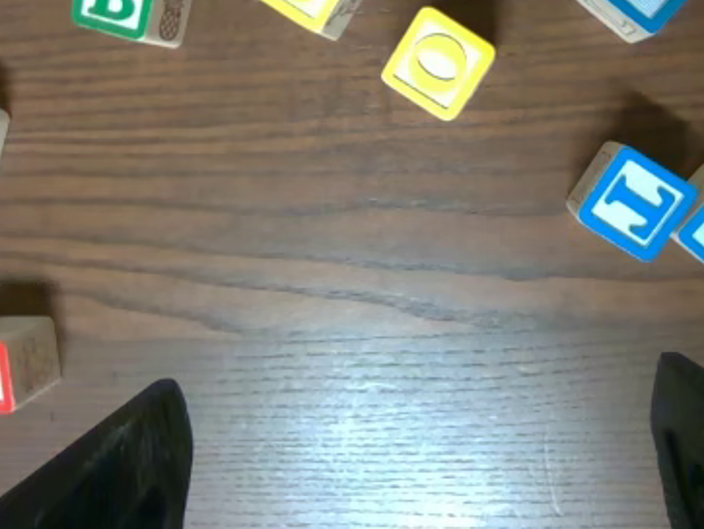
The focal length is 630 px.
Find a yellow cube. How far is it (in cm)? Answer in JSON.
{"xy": [440, 63], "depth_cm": 21.4}
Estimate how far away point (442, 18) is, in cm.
21.2
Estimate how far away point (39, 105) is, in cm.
26.7
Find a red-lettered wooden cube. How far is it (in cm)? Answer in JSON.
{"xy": [4, 358], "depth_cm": 25.1}
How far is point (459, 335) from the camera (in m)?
0.26
